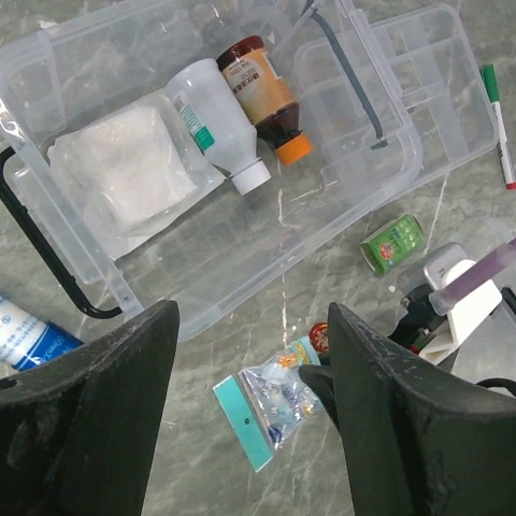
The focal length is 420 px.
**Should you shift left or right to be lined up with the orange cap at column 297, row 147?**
Pretty sure it's right.

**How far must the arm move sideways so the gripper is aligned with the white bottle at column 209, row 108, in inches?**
Looks like 1.9 inches to the left.

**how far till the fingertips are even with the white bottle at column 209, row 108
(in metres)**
0.201 metres or so.

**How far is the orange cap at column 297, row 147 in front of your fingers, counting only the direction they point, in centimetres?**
Around 20.7 centimetres forward.

